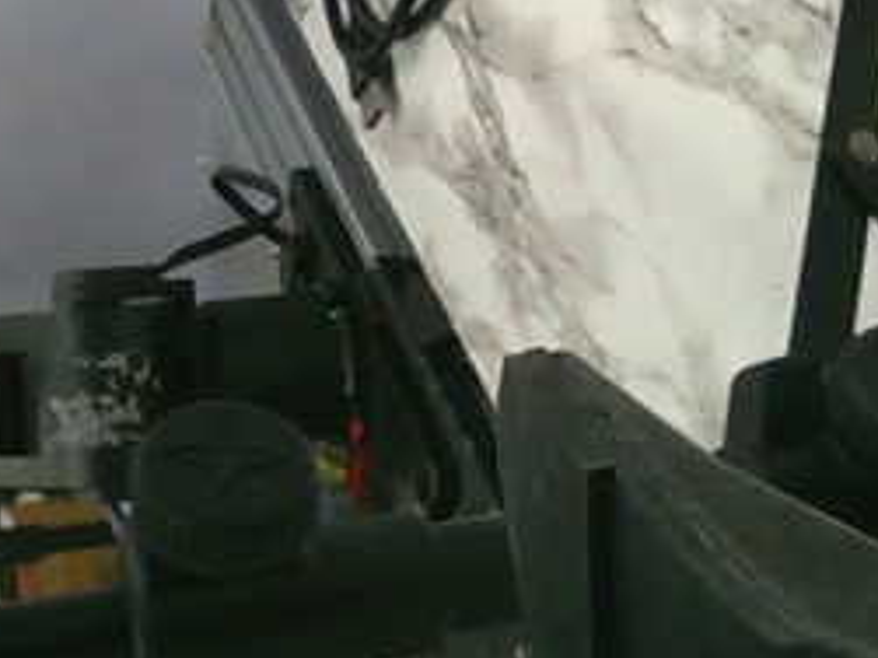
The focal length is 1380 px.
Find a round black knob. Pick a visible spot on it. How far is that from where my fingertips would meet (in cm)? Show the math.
Where the fingertips would meet: pixel (232, 379), depth ≈ 14.9 cm
Round black knob: pixel (222, 470), depth ≈ 15.7 cm
Forward = object depth - fingertip depth = 15.7 - 14.9 = 0.8 cm
Right of the fingertips ≈ -0.2 cm
Down from the fingertips ≈ 1.2 cm
Distance = √(forward² + right² + down²) = √(0.8² + (-0.2)² + 1.2²) = 1.5 cm
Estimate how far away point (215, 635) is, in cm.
15.7
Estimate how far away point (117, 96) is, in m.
0.808
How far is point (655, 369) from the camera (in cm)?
34.9
